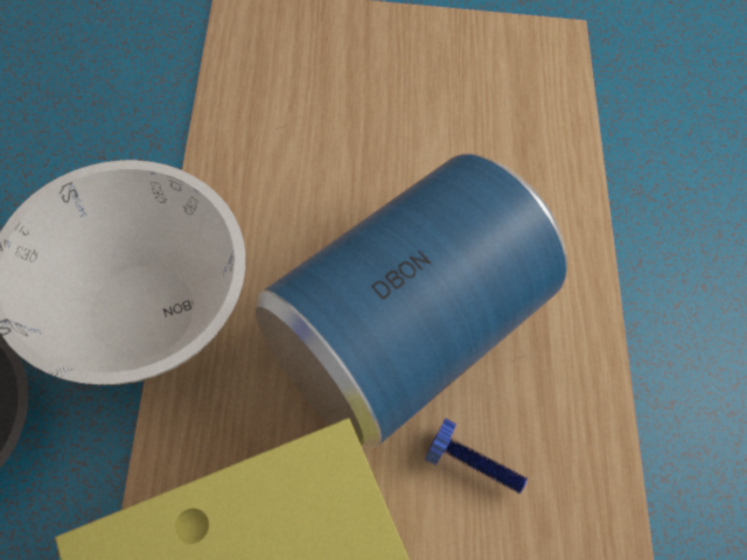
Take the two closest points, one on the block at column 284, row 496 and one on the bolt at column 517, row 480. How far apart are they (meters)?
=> 0.030
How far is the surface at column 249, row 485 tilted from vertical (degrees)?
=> 90
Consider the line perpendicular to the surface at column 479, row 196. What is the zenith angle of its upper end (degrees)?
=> 9
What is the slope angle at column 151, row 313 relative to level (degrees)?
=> 0
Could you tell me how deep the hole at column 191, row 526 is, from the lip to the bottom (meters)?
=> 0.004
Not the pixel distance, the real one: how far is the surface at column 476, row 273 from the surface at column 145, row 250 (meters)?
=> 0.151
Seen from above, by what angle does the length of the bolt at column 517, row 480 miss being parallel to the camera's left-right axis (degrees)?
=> 28
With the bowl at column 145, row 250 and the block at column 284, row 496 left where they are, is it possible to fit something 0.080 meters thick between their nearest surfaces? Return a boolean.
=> False
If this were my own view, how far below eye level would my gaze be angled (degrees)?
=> 64
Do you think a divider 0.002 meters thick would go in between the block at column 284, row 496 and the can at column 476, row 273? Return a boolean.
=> True
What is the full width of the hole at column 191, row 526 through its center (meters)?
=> 0.011
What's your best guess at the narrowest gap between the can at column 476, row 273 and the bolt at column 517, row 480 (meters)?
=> 0.012
